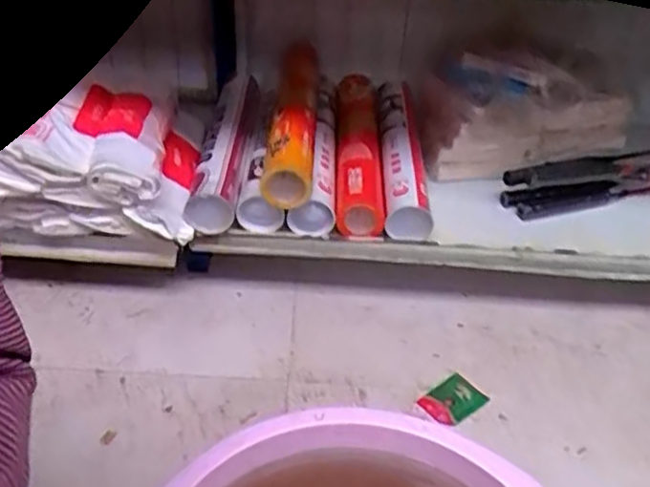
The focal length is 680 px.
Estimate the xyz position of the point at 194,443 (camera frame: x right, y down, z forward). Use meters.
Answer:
(-0.152, 0.233, 0.794)

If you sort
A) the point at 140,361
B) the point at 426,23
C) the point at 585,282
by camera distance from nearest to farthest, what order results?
the point at 140,361
the point at 585,282
the point at 426,23

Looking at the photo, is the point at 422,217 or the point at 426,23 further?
the point at 426,23

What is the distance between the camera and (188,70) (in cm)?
110.2

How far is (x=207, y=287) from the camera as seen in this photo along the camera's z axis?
3.169 feet

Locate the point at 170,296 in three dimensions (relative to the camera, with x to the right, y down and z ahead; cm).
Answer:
(-21.5, 7.4, 95.0)

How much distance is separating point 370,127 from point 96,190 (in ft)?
1.31

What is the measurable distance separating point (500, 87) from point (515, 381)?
0.39 meters

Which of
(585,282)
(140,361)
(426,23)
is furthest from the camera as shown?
(426,23)

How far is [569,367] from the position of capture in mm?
939

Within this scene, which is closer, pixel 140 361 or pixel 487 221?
pixel 140 361

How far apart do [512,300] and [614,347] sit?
0.502 ft

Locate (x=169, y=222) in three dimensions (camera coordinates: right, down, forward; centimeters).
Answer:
(-19.3, -2.6, 84.9)

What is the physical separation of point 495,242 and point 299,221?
30.5 centimetres

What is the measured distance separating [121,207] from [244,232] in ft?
0.51

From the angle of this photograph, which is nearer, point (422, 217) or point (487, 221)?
point (422, 217)

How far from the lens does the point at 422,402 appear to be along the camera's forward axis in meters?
0.86

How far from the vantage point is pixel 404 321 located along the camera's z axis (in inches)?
37.07

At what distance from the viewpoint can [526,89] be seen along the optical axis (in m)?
0.92

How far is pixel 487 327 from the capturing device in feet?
3.05

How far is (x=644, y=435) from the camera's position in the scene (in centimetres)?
88.7

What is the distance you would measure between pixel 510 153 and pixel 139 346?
1.954 ft

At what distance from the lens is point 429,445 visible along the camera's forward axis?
0.63m
